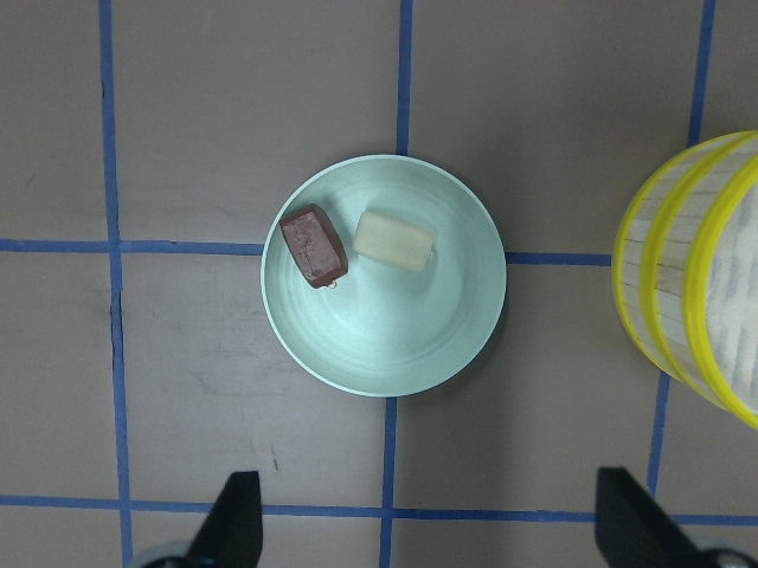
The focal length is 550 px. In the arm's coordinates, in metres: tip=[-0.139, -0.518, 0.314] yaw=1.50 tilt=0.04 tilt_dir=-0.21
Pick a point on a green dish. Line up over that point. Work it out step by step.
Green dish: at (393, 331)
Going straight down, the gripper lands at: (398, 300)
Error right in the picture ~ -0.004 m
Error up in the picture ~ -0.028 m
Picture right, in the arm's axes = (cos(yaw), sin(yaw)) = (cos(1.50), sin(1.50)) = (0.071, 0.997)
Picture up, in the arm's axes = (-sin(yaw), cos(yaw)) = (-0.997, 0.071)
Move = error right * picture right + error up * picture up = -0.004 * (0.071, 0.997) + (-0.028) * (-0.997, 0.071) = (0.028, -0.006) m
Target = tip + move = (-0.139, -0.518) + (0.028, -0.006) = (-0.111, -0.524) m
Length of the move = sqrt(0.028**2 + (-0.006)**2) = 0.029 m
Lined up before the move (within 0.02 m)? 0.029 >= 0.02, so no
